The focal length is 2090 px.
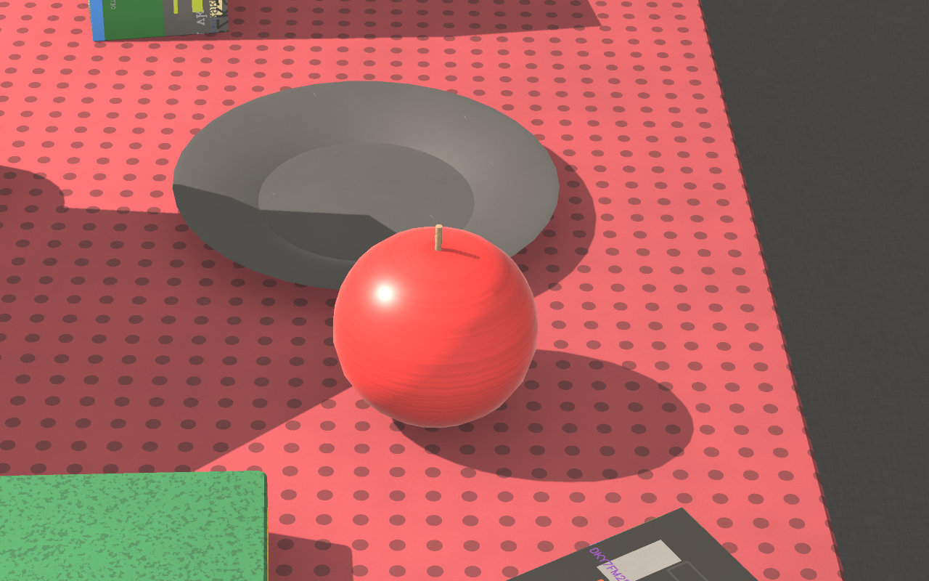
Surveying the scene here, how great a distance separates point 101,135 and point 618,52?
259mm

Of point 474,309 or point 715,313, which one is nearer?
point 474,309

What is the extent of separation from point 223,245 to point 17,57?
0.692ft

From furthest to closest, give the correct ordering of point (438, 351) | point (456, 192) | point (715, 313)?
point (456, 192) → point (715, 313) → point (438, 351)

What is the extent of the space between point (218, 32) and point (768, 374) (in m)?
0.358

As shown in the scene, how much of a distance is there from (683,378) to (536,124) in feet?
0.644

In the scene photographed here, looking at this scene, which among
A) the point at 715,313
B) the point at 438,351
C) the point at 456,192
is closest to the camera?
the point at 438,351

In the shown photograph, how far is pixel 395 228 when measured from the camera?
0.898 metres

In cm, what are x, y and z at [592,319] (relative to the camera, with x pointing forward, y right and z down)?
(85.7, 5.2, 1.2)

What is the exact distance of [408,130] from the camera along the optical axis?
3.137 feet

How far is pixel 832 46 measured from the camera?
2.456 meters

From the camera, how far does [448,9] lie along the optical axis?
1.068m

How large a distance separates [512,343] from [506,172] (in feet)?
0.578

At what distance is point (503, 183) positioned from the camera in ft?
3.014

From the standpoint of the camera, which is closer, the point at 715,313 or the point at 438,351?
the point at 438,351

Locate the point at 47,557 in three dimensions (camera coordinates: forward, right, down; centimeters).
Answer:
(69.0, -13.8, 8.8)

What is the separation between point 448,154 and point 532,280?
3.76 inches

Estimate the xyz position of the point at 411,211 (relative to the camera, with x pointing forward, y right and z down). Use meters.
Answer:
(0.909, -0.023, -0.034)

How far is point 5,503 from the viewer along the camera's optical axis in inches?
27.96

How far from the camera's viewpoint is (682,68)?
1027mm

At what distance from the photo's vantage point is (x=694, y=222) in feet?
3.010

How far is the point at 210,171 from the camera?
0.914 meters
